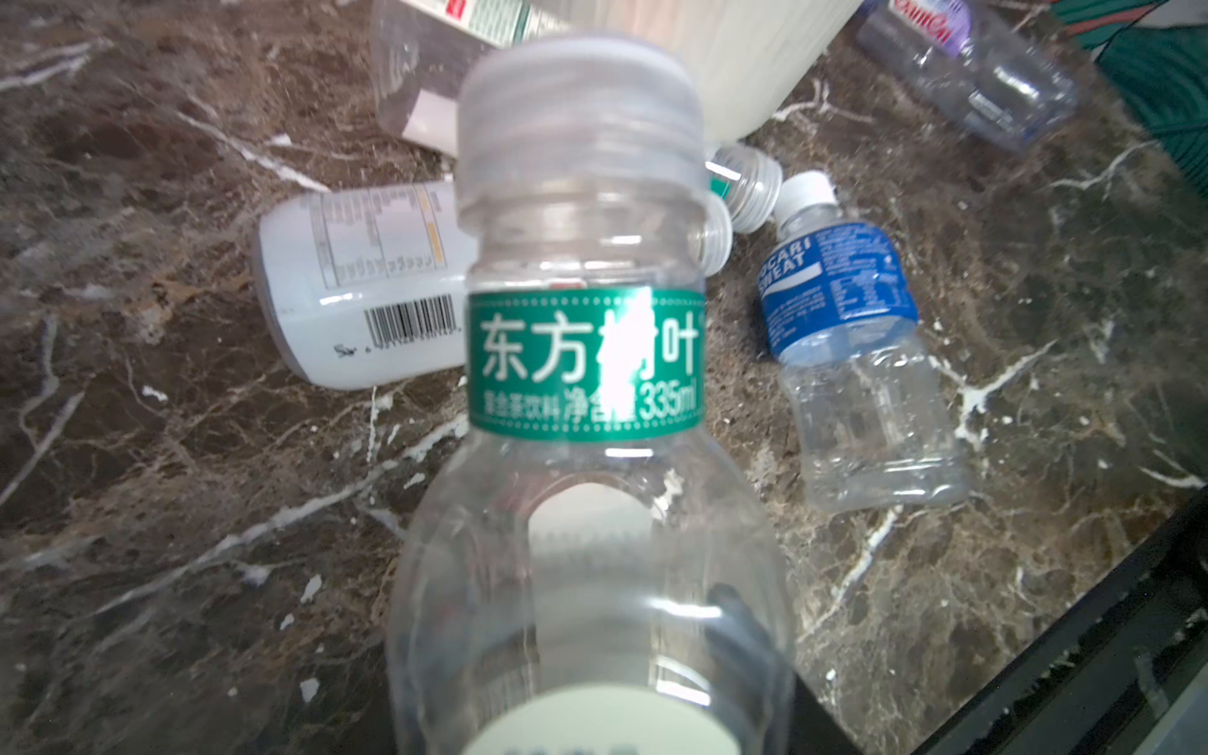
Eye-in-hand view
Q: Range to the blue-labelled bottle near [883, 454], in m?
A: 0.169
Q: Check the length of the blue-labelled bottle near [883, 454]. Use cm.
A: 15.9
